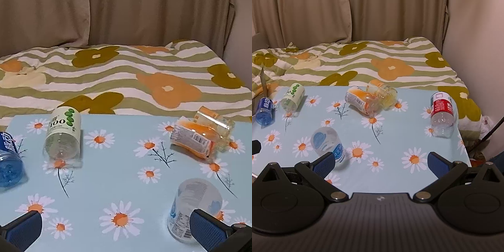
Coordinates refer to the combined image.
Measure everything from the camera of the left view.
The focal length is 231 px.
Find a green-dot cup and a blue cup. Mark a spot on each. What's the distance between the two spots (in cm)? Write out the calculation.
Green-dot cup: pixel (63, 137), depth ≈ 38.6 cm
Blue cup: pixel (3, 159), depth ≈ 34.3 cm
Gap in the image plane ≈ 10.0 cm
Depth gap = 38.6 - 34.3 = 4.3 cm
Total distance = sqrt(gap in the image plane^2 + depth gap^2) = sqrt(10.0^2 + 4.3^2) = 10.9 cm
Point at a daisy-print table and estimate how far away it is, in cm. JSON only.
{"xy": [108, 180], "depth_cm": 38.3}
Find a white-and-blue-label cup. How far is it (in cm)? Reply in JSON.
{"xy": [195, 194], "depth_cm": 28.0}
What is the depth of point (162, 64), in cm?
109.2
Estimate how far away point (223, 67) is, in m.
1.03
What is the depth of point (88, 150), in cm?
43.2
